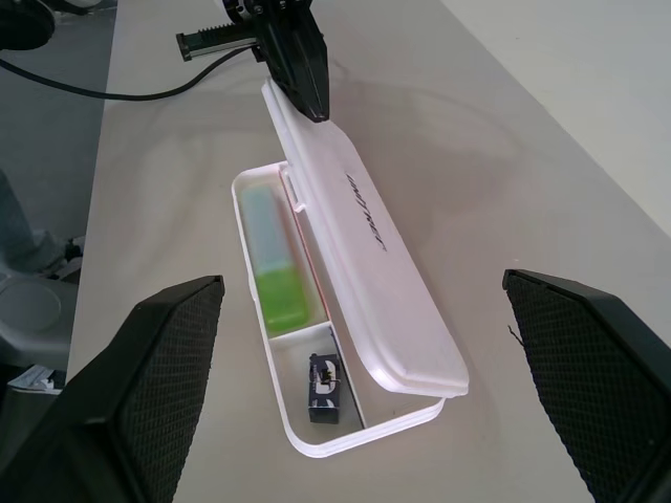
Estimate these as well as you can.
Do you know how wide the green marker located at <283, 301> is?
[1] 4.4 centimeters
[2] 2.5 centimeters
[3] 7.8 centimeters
[2] 2.5 centimeters
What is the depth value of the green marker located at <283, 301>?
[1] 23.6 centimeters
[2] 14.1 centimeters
[1] 23.6 centimeters
